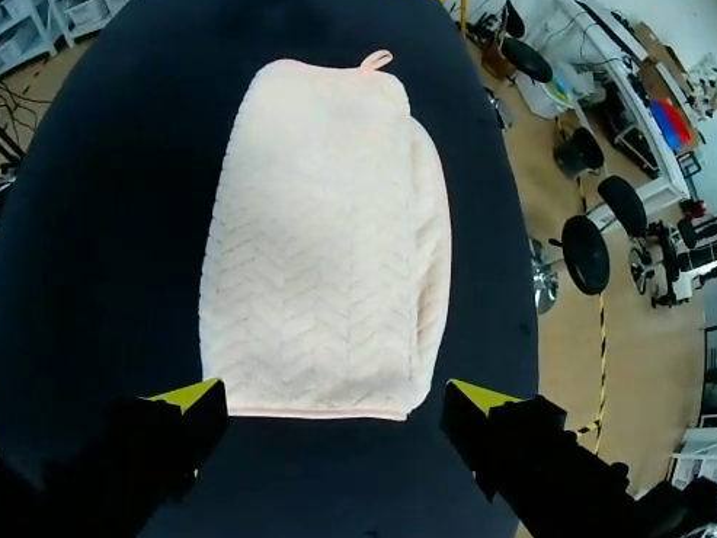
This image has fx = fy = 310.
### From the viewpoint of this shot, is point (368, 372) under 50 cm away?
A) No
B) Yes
B)

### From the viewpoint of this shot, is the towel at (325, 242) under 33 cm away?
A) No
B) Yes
B)

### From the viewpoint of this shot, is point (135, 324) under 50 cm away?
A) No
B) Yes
B)

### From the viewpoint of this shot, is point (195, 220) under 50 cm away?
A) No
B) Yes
B)

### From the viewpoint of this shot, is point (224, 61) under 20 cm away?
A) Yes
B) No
B)

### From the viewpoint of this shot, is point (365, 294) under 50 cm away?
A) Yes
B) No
A)

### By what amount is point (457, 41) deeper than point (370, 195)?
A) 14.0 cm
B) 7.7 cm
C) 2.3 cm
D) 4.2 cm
A)

